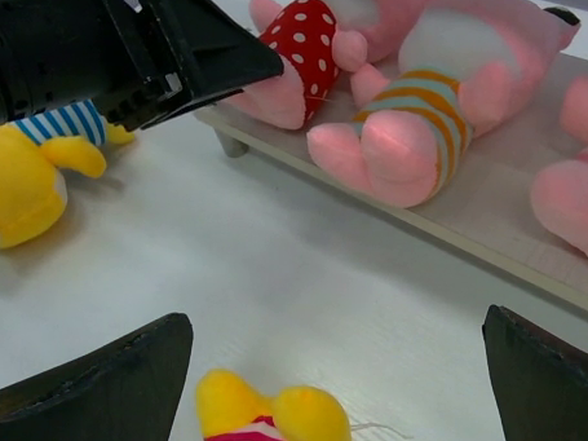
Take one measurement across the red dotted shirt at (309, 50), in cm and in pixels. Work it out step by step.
Actual span ≈ 6.7 cm
Edge pixels: (285, 6), (330, 87)
Span in pixels = √((330 − 285)² + (87 − 6)²) = 93 px
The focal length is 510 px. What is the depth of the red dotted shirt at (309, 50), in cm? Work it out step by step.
Depth = focal length × actual span / span in pixels = 510 × 6.7 / 93 = 36.7 cm
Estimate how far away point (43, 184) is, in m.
0.44
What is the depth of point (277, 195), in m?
0.46
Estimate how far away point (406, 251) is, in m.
0.41
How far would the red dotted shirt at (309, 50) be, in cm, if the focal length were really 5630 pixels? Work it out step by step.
Depth = focal length × actual span / span in pixels = 5630 × 6.7 / 93 = 405.6 cm
